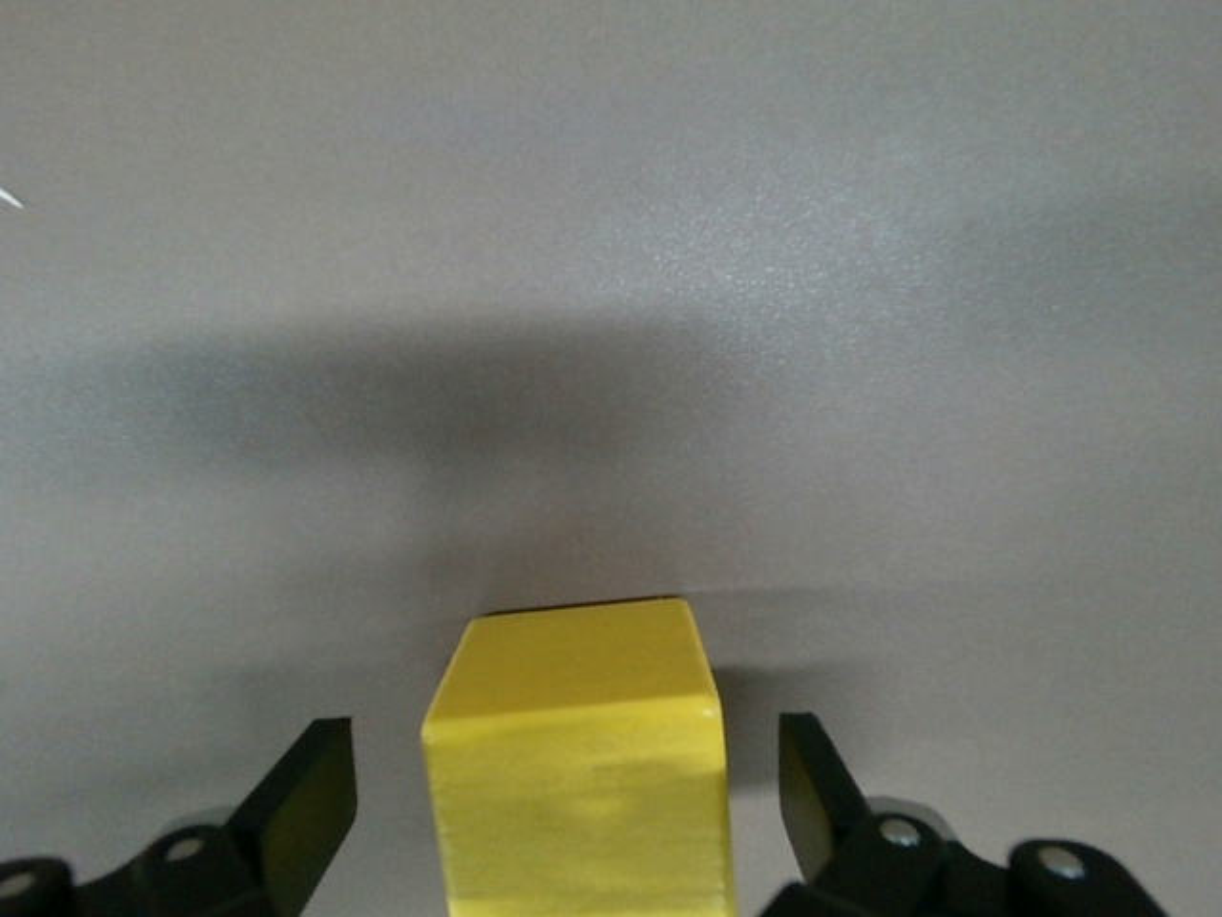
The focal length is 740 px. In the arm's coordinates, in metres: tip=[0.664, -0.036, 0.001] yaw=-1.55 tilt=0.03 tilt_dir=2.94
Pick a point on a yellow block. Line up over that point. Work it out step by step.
Yellow block: at (575, 740)
Spot straight below the gripper: (567, 730)
Offset right in the picture ≈ 0.004 m
Offset up in the picture ≈ 0.019 m
Picture right, in the arm's axes = (cos(yaw), sin(yaw)) = (cos(-1.55), sin(-1.55)) = (0.021, -1.000)
Picture up, in the arm's axes = (-sin(yaw), cos(yaw)) = (1.000, 0.021)
Move = offset right × picture right + offset up × picture up = 0.004 × (0.021, -1.000) + 0.019 × (1.000, 0.021) = (0.019, -0.004) m
Goal = tip + move = (0.664, -0.036) + (0.019, -0.004) = (0.683, -0.040) m
Length of the move = √(0.019² + (-0.004)²) = 0.019 m
Lined up to begin with (within 0.02 m)? 0.019 < 0.02, so yes
